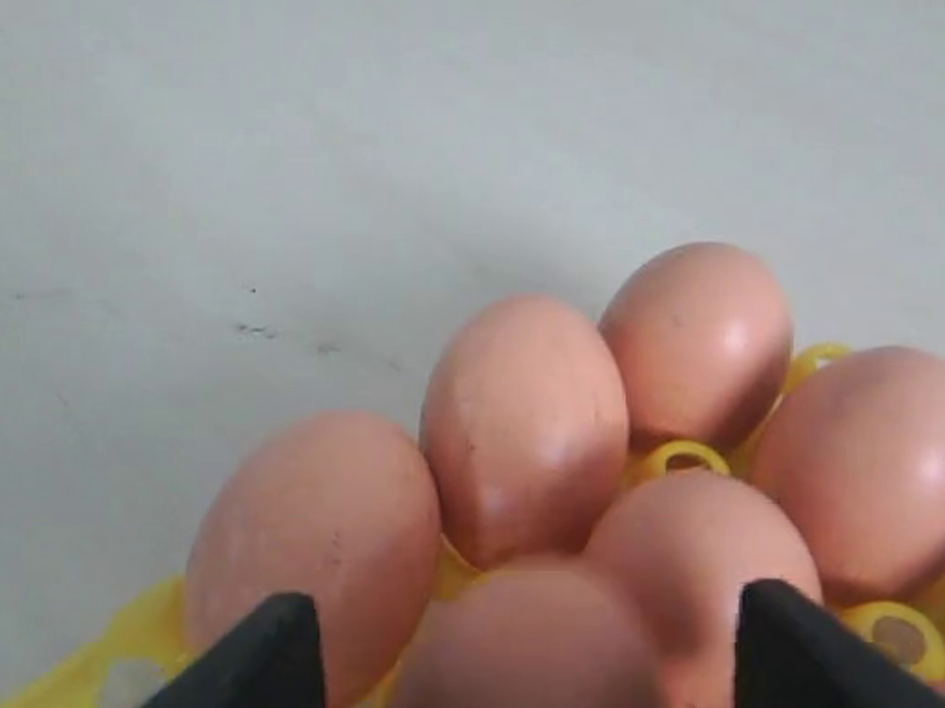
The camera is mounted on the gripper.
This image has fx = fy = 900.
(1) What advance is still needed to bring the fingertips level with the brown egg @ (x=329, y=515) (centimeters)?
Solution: 3.6
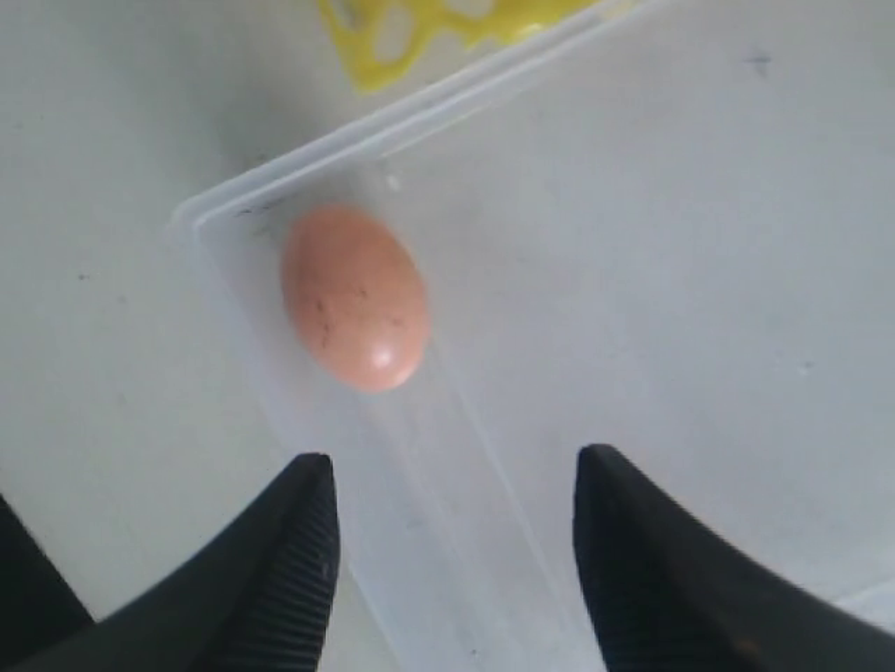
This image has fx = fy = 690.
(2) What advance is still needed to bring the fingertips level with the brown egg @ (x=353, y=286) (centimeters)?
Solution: 7.9
